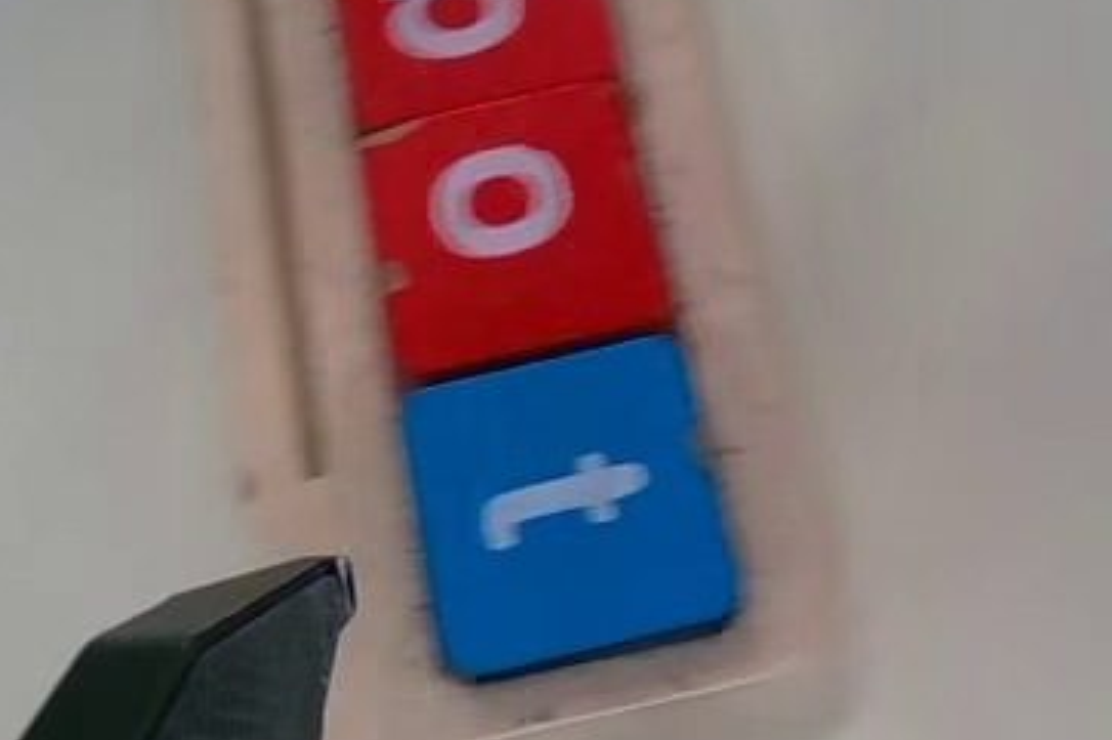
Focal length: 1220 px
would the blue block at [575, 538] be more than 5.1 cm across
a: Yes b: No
b
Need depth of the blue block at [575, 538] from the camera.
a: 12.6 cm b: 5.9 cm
a
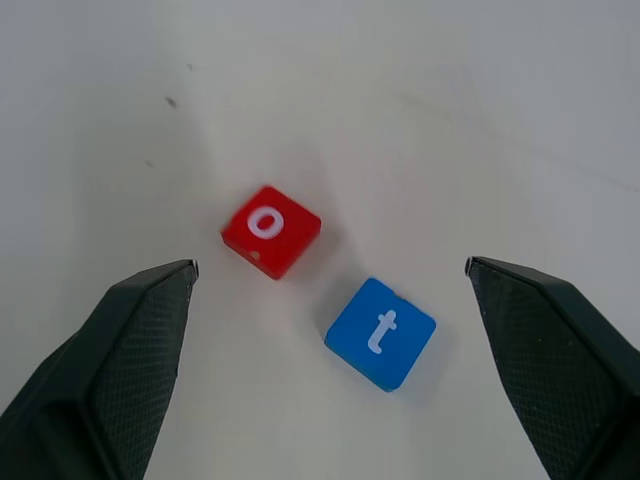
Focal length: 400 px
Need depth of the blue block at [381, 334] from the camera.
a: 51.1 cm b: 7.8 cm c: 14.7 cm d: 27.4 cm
c
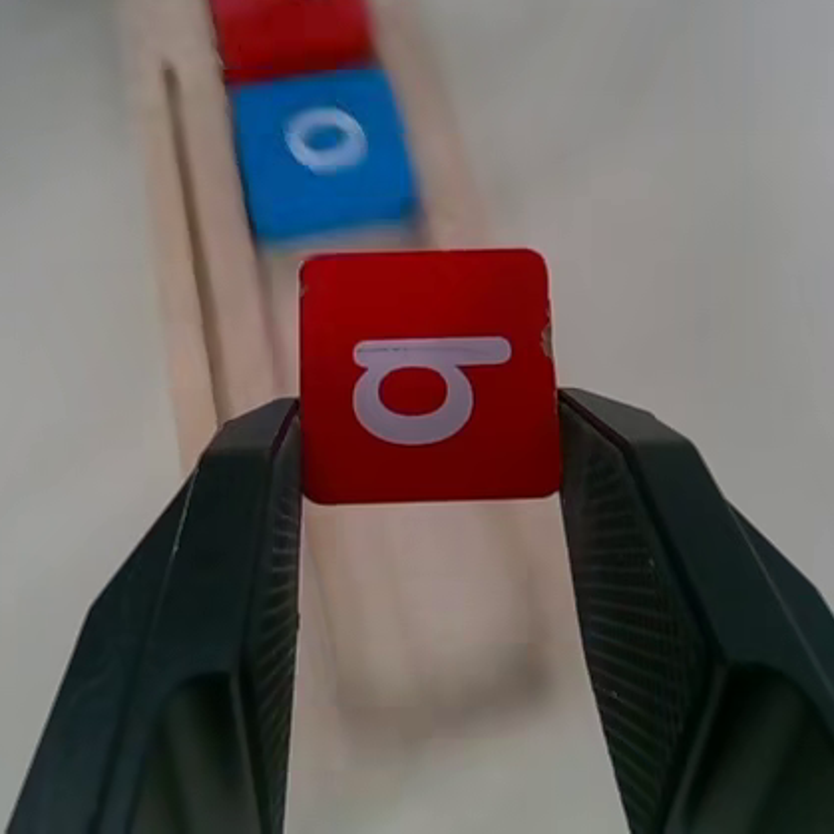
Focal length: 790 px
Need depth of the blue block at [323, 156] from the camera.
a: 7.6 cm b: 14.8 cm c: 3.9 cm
b
